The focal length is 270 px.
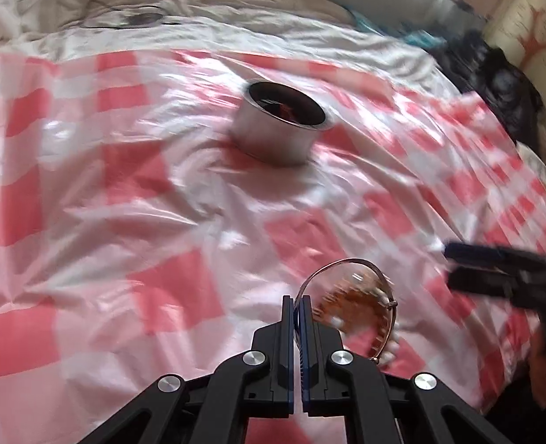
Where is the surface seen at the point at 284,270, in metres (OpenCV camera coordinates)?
(0.008, 0.035, 0.196)

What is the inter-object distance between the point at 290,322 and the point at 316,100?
34.0 cm

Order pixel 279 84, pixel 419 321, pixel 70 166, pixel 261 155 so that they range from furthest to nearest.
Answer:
pixel 279 84, pixel 261 155, pixel 419 321, pixel 70 166

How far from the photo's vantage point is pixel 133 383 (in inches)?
4.38

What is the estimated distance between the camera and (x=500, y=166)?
1.758 ft

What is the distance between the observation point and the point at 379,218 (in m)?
0.26

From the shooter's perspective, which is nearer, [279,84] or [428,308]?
[428,308]

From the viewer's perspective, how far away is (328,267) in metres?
0.21

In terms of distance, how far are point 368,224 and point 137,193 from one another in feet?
0.67

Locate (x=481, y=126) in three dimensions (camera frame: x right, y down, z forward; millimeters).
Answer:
(645, -314, 630)

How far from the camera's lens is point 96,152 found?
18.4 cm

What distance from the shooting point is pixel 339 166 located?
0.29 m

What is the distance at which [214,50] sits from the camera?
14.38 inches

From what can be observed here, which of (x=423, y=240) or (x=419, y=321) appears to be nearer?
(x=419, y=321)

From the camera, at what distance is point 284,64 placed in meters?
0.41

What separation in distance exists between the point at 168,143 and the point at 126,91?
0.332 ft

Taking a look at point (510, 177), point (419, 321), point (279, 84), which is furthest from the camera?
point (510, 177)

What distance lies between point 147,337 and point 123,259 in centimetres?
6.1

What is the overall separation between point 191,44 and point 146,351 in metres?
0.45

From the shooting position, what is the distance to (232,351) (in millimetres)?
145

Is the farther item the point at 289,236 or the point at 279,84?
the point at 279,84

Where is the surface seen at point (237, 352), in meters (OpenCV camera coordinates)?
(-0.022, 0.076, 0.146)

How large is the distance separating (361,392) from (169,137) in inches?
9.53
